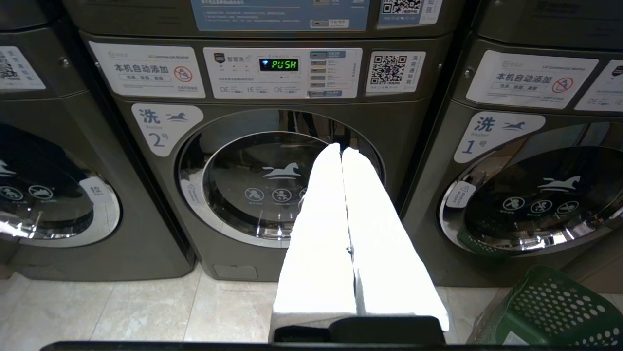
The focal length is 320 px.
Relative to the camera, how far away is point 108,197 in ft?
2.834

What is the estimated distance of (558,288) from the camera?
1.021 m

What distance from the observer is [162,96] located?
24.44 inches

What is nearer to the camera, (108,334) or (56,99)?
(56,99)

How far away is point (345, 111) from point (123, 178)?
0.603 meters

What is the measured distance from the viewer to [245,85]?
602 millimetres

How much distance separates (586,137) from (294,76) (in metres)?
0.636

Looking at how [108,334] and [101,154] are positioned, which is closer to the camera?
[101,154]

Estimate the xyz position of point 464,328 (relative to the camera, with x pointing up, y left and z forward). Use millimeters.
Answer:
(-548, -563, 1165)

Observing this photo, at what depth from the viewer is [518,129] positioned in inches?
26.30

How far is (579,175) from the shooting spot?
2.536 ft

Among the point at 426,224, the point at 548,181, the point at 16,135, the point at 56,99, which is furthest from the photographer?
the point at 426,224

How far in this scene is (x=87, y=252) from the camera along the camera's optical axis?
1.069 metres

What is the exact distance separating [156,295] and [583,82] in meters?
1.414

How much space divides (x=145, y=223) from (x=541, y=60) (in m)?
1.065

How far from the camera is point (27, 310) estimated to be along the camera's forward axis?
118.1cm

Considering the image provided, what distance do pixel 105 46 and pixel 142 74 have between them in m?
0.069

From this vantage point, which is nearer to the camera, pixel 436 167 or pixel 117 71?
pixel 117 71

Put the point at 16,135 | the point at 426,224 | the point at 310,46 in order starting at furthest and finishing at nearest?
the point at 426,224 > the point at 16,135 > the point at 310,46

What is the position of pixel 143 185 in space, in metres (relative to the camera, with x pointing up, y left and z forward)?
(-0.016, 0.463, 0.874)

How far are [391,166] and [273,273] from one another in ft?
2.142

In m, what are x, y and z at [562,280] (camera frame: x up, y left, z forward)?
(-0.319, -0.797, 1.002)

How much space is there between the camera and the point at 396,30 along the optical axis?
1.774 ft
